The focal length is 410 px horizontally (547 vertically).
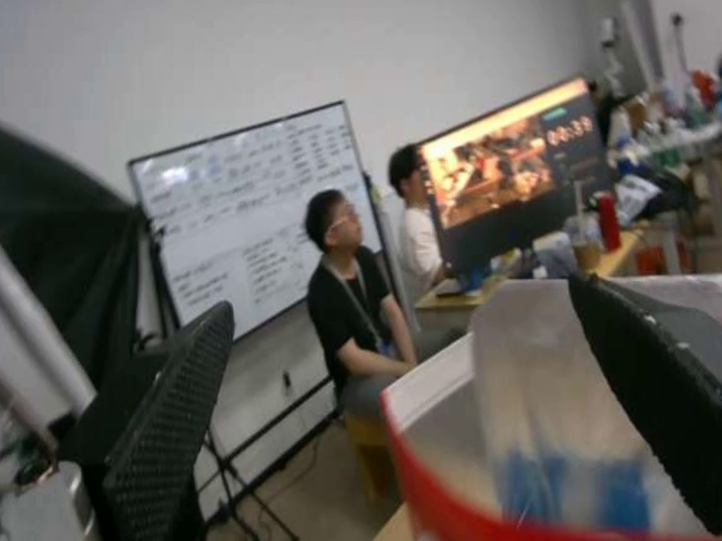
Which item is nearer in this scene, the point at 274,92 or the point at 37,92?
the point at 37,92

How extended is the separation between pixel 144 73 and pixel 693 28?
5217 millimetres

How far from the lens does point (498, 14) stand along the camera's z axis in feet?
13.89

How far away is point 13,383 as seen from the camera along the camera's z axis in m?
1.88

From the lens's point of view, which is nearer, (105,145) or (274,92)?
(105,145)

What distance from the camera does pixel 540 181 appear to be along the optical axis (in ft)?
4.44

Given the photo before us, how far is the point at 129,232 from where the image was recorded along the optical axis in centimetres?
107.7

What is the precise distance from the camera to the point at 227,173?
94.24 inches

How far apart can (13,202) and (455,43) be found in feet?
12.09

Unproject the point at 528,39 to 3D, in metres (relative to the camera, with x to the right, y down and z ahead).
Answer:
(1.903, -1.965, 4.533)

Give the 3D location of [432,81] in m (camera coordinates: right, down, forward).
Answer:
(0.641, -1.265, 3.591)

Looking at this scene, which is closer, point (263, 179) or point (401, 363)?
point (401, 363)

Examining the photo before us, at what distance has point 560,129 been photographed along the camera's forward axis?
1.35 m

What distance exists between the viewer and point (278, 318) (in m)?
2.67

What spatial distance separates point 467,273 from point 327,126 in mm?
1687

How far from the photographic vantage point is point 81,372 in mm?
861

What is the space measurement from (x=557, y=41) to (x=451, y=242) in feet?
14.95

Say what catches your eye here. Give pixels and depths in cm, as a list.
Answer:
- whiteboard (249, 202): 246.0 cm
- large monitor (514, 173): 136.3 cm
